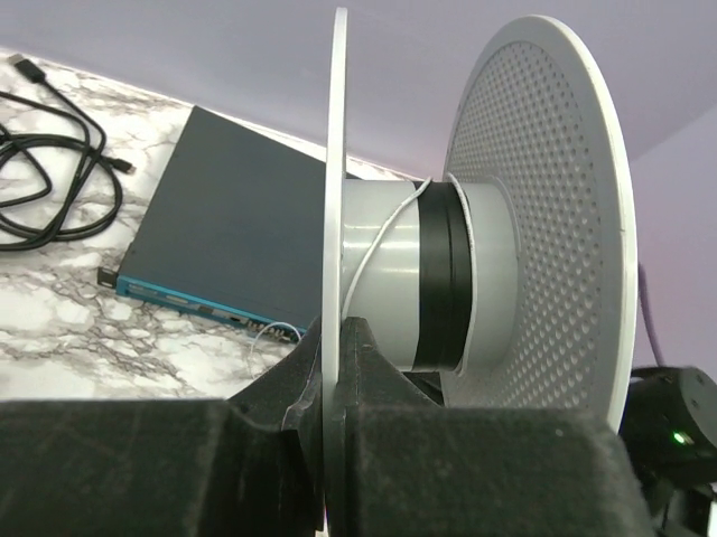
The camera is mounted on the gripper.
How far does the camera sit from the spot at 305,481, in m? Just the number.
0.063
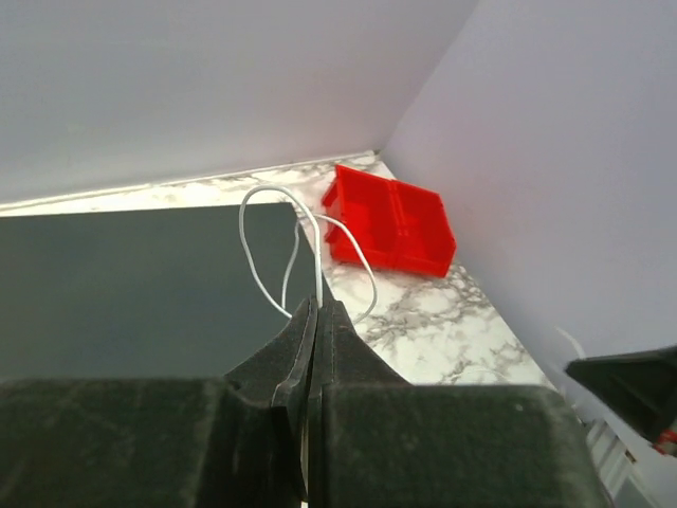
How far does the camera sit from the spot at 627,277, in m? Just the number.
0.701
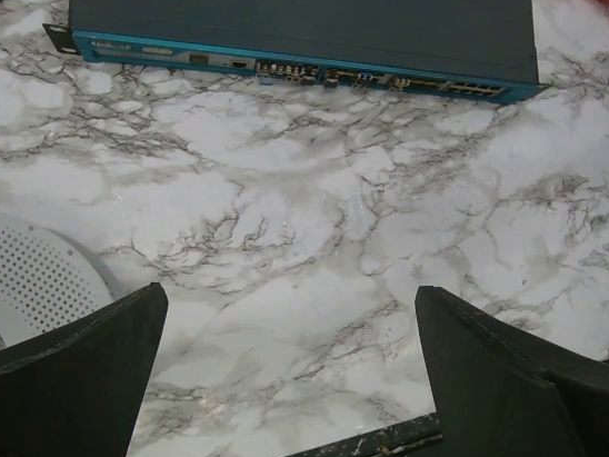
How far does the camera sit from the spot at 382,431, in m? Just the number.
0.411
